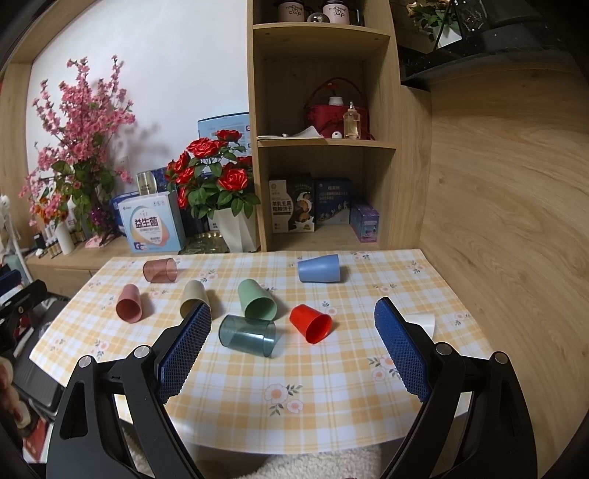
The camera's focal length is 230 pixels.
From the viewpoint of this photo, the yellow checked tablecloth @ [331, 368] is 359 millimeters away.
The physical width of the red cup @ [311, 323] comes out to 57 millimeters.
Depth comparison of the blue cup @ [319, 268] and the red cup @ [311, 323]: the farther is the blue cup.
